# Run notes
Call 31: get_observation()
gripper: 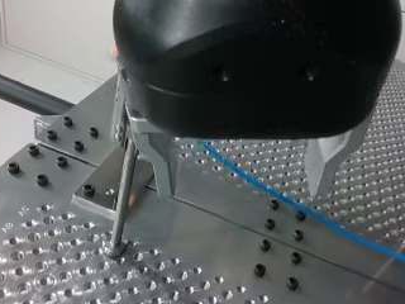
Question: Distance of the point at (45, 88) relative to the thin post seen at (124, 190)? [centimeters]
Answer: 156.4 cm

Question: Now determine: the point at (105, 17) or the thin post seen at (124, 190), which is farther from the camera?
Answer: The point at (105, 17)

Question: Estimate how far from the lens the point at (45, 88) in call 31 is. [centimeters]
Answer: 168.0 cm

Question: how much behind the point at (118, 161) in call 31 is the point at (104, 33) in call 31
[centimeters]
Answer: 127.6 cm

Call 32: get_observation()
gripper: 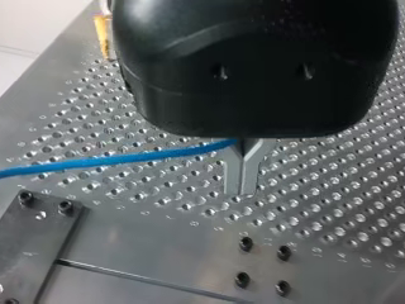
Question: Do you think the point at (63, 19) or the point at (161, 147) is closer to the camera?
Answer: The point at (161, 147)

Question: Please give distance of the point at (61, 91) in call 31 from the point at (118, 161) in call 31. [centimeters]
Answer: 142.1 cm

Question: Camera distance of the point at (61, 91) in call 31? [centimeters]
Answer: 168.8 cm

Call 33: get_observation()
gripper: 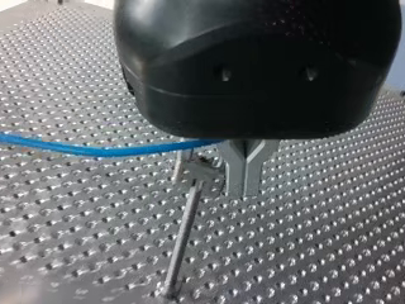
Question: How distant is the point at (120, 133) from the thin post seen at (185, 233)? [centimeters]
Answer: 22.5 cm

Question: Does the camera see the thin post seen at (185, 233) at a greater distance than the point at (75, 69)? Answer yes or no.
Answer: No

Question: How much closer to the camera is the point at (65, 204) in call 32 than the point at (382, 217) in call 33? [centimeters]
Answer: 14.2 cm

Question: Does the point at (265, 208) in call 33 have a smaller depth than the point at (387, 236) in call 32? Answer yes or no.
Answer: No

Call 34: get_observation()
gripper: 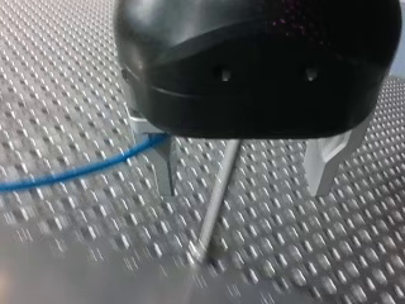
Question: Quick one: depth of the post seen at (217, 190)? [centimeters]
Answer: 21.3 cm

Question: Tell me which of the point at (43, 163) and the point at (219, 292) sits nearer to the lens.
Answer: The point at (219, 292)

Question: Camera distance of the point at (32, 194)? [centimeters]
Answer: 24.3 cm

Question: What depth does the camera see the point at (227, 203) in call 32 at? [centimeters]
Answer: 32.5 cm

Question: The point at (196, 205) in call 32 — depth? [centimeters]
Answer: 31.8 cm

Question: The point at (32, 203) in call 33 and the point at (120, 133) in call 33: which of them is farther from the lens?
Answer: The point at (120, 133) in call 33

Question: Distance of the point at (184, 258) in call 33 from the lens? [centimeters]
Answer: 32.2 cm

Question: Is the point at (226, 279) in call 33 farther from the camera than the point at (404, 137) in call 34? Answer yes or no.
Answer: No

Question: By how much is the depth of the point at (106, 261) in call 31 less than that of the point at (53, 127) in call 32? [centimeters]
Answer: 5.6 cm

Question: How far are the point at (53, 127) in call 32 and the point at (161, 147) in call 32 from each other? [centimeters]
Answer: 10.1 cm

